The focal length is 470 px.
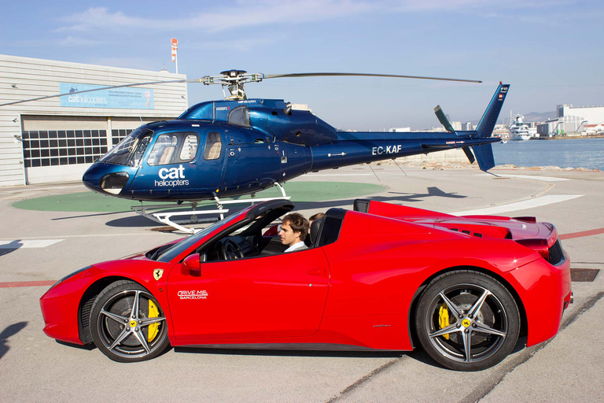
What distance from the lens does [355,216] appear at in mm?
3754

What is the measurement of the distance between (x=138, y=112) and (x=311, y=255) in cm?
3117

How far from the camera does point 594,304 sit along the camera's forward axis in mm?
4781

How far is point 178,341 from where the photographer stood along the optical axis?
12.2 feet

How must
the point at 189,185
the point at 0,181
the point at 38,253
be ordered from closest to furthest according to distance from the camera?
the point at 38,253 → the point at 189,185 → the point at 0,181

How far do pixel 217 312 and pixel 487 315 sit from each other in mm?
2020

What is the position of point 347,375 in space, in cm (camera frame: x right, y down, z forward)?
(34, 129, 350)

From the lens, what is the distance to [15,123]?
88.0 feet

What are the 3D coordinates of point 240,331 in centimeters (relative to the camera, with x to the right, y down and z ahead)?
(-48, 100, 363)

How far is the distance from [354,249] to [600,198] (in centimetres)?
1253

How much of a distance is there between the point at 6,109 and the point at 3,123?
2.55 ft

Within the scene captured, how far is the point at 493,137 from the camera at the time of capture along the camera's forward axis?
596 inches

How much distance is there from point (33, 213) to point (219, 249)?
40.0ft

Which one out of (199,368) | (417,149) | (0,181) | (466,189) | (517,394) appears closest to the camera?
(517,394)

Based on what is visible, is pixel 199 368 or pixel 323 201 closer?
pixel 199 368

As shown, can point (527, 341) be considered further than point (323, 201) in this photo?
No

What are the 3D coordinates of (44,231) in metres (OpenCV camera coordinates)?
(-5.81, 0.68, 10.62)

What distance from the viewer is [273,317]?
3561 millimetres

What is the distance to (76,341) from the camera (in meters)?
3.97

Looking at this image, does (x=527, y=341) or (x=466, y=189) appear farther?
(x=466, y=189)

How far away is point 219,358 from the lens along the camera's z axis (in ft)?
12.8

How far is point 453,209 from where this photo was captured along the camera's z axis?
12.2 m

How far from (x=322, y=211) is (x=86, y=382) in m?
9.55
